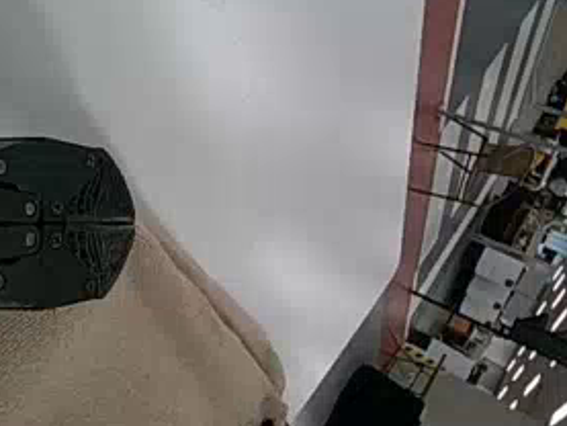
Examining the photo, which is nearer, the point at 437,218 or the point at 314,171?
the point at 314,171

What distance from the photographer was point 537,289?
8156 millimetres

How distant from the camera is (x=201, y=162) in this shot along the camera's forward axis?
298mm

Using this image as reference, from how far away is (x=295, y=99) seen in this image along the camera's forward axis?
358mm

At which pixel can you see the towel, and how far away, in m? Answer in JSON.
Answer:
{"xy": [146, 359], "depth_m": 0.308}

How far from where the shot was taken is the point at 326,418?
15.257ft

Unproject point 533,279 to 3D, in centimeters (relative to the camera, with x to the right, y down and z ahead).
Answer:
(467.2, 124.7, 822.6)

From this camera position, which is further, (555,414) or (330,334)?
(555,414)

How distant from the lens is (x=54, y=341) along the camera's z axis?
0.796 ft

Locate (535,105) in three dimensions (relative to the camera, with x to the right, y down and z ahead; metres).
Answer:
(4.122, -1.761, 7.259)

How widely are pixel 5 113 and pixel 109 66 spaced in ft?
0.17

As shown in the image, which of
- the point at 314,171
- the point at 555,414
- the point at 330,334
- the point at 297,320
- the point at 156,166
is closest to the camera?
the point at 156,166

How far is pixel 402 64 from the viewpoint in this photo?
0.50 m

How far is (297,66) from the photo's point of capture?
34.1cm

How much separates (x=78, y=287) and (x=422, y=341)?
25.298ft

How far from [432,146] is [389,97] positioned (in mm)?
3296

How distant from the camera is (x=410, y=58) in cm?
51.2

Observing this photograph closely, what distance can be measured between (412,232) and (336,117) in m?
4.22
